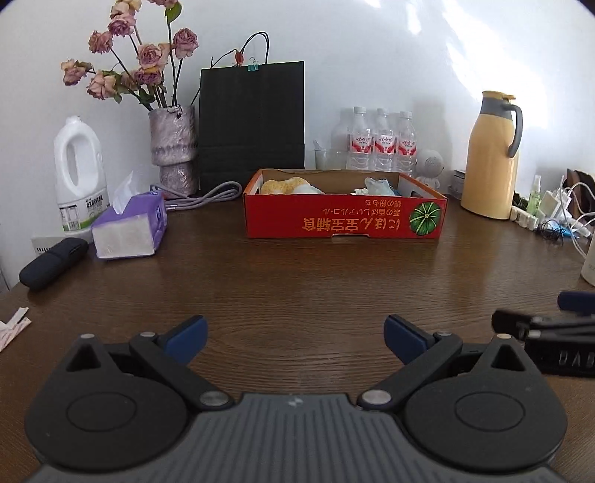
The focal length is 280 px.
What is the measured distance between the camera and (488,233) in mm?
459

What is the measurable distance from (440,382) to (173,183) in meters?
0.706

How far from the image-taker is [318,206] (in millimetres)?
398

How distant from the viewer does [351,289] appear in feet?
0.987

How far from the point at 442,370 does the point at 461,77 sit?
862 millimetres

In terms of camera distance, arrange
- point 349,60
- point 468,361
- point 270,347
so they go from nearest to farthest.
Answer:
point 468,361 < point 270,347 < point 349,60

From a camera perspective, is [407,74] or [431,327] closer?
[431,327]

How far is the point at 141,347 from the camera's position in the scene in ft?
0.260

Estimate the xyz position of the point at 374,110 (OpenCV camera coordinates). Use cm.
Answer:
(20.2, -36.4, 64.4)

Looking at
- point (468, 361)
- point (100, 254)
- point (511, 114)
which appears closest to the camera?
point (468, 361)

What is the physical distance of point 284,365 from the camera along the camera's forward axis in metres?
0.205

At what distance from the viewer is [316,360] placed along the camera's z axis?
210 millimetres

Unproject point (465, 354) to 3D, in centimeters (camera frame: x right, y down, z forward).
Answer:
(5.8, 3.6, 7.7)

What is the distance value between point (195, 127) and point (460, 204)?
70.6cm

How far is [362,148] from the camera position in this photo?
2.118 ft

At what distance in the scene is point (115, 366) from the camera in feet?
0.209

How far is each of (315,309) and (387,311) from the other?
0.073 meters

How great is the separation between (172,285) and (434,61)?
82.6 centimetres

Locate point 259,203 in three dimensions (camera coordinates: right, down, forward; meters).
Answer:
(-0.053, -0.067, 0.394)

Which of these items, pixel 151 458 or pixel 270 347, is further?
pixel 270 347

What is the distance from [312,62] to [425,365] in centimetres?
74.0

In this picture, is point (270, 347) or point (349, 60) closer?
point (270, 347)

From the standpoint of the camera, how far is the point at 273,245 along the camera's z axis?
0.402 meters
